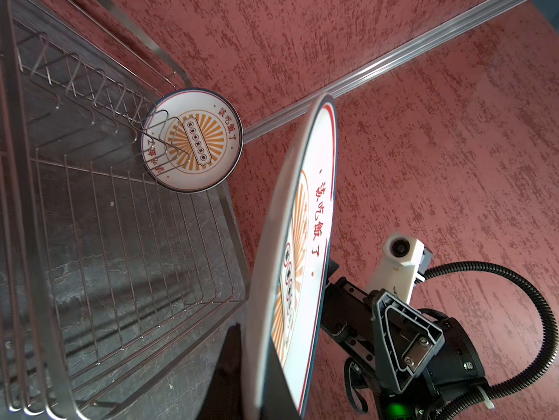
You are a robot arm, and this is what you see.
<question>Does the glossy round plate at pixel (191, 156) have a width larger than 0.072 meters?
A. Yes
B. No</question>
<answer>A. Yes</answer>
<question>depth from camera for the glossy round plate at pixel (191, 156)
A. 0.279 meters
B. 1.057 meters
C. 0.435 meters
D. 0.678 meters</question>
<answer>C. 0.435 meters</answer>
